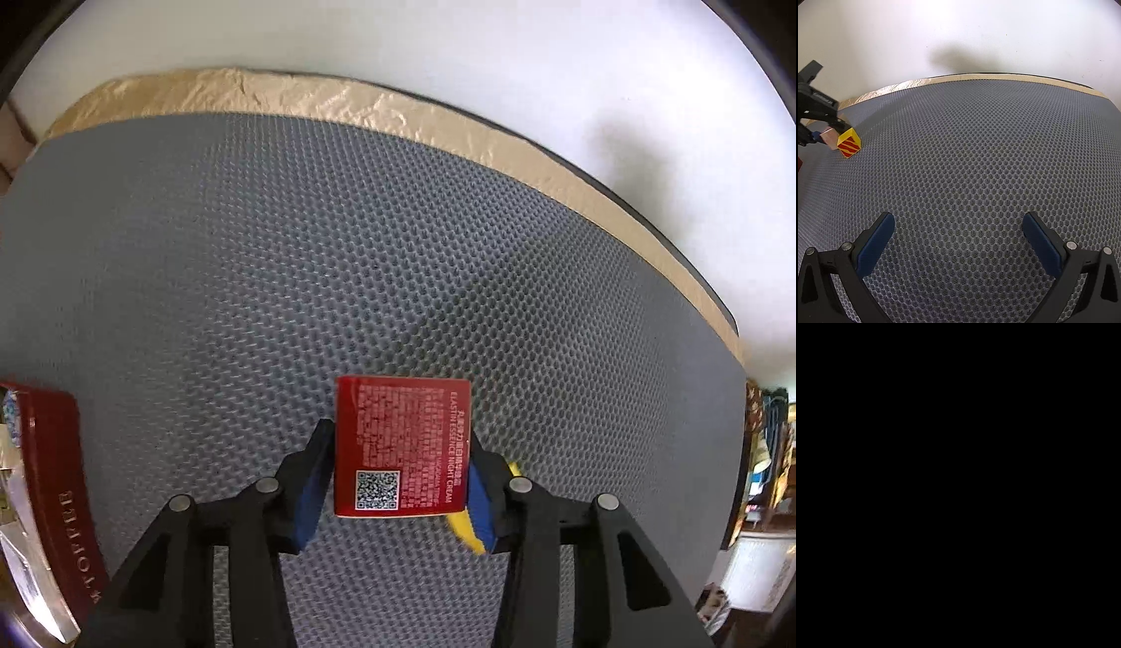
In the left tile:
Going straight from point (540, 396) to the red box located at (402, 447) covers 92 mm.
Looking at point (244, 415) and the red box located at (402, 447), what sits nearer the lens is the red box located at (402, 447).
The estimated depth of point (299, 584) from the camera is 103 mm.
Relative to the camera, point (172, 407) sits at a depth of 111 mm.
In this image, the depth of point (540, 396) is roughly 145 mm.
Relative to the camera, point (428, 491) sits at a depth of 89 mm.
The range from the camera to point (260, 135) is 148 mm.
